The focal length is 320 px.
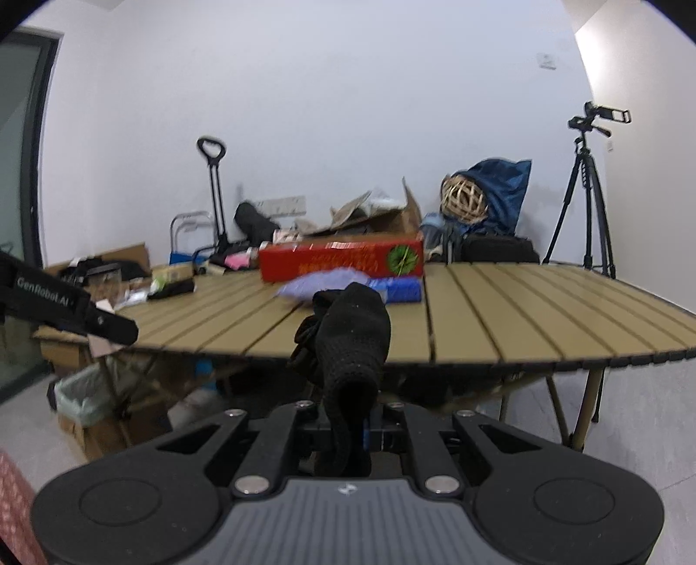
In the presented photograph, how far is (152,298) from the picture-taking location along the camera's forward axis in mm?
606

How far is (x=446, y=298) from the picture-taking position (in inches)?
17.35

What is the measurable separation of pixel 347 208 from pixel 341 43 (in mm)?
904

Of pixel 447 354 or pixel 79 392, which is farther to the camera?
pixel 79 392

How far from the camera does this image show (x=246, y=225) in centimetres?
130.4

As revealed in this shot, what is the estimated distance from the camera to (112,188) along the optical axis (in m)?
1.484

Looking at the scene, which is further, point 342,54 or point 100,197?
point 100,197

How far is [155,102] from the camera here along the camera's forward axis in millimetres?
1296

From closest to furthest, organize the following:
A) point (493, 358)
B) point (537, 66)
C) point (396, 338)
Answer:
1. point (493, 358)
2. point (396, 338)
3. point (537, 66)

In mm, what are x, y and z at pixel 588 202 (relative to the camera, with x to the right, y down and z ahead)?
(854, -398, 867)

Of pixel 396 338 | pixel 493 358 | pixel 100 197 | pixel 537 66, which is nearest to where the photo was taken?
pixel 493 358

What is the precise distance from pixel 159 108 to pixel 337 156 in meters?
1.128

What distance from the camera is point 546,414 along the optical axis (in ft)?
2.854

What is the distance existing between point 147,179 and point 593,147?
2.324 meters

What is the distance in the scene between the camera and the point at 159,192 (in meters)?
1.449

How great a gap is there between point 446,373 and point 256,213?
127.6 cm

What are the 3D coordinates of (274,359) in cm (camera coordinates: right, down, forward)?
(-6.8, 4.1, 28.5)

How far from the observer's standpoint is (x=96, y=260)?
1.109m

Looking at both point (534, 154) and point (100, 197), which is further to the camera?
point (100, 197)

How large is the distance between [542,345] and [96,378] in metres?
0.941

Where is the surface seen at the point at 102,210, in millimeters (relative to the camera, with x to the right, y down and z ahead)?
(-1583, -661, 1538)

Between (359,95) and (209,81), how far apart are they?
0.821 meters

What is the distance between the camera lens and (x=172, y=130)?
1338mm
